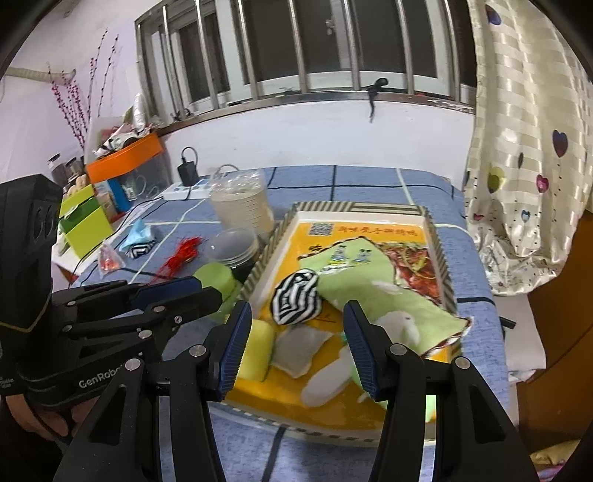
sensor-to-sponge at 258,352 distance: 7.4 in.
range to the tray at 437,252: 10.1 in.
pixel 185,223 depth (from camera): 18.3 in.
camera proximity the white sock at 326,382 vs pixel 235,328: Pixel 235,328.
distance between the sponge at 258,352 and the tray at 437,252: 9.7 in.
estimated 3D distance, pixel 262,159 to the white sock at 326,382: 24.3 in.
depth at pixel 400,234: 12.9 in.
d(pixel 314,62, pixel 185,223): 22.5 in.
